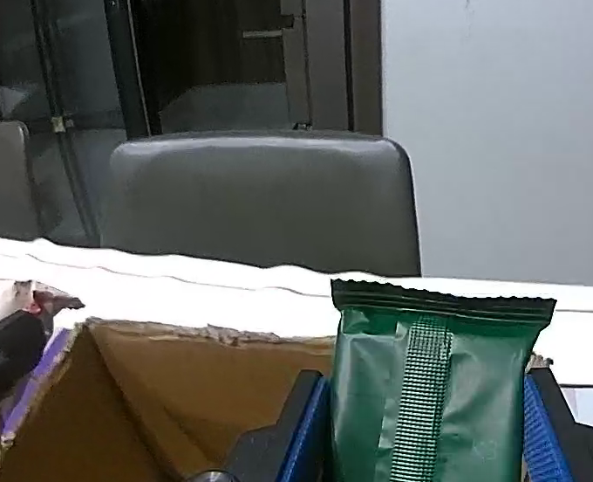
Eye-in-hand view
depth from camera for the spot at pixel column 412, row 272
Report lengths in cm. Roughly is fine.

55 centimeters

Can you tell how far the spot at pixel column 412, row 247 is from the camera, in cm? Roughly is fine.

55 centimeters

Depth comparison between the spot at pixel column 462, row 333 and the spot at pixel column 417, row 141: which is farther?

The spot at pixel column 417, row 141

